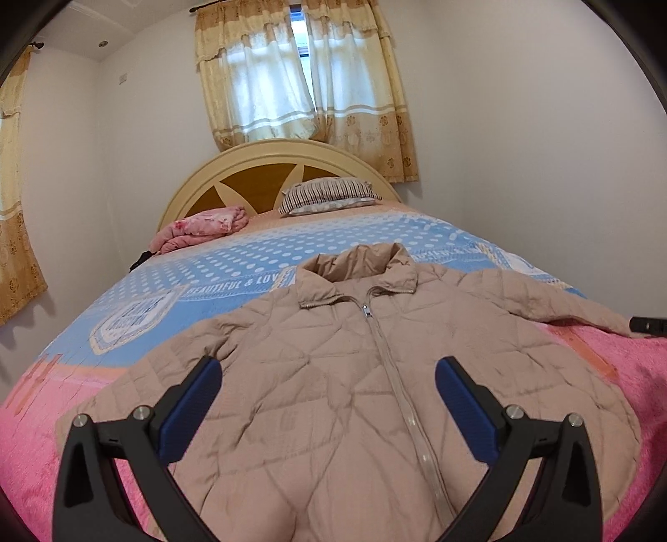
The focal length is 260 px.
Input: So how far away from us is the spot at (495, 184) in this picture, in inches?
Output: 54.8 inches.
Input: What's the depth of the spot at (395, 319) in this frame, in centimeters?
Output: 39.7 centimeters from the camera.
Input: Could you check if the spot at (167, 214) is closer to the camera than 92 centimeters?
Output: nope
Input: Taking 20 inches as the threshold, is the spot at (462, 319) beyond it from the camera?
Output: nope
